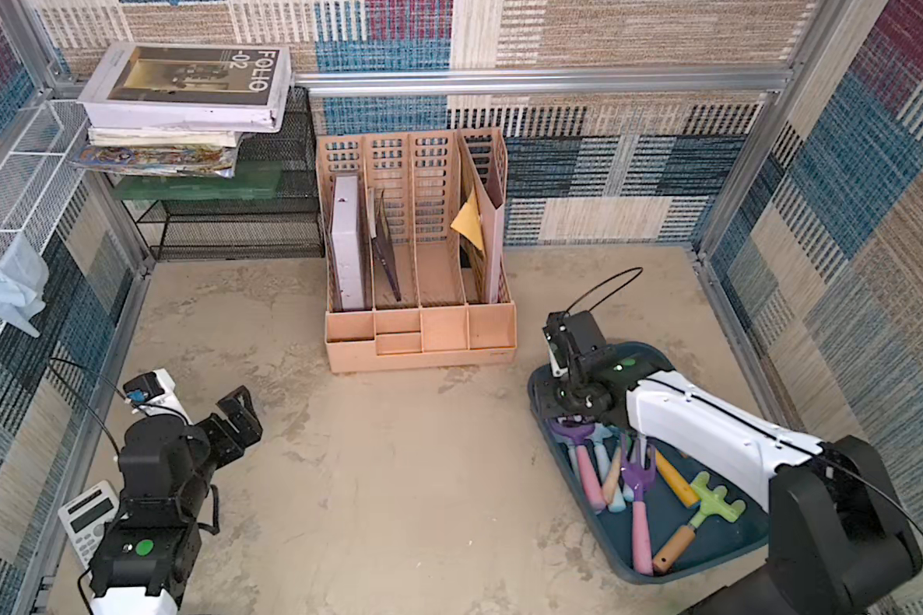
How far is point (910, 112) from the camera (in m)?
0.77
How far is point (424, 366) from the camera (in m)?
1.04
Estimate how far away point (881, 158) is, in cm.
81.3
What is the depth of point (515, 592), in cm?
82.0
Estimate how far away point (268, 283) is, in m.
1.19
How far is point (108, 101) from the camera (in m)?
0.81
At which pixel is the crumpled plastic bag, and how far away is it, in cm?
(16, 293), 67.3 cm
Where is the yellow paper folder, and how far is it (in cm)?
(467, 225), 91.2 cm
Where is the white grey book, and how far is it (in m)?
(347, 230), 0.970 m
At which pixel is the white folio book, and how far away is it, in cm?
(134, 86), 84.9 cm
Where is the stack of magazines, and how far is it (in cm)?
(149, 152), 83.8 cm
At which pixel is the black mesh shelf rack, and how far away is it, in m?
(286, 225), 1.228 m
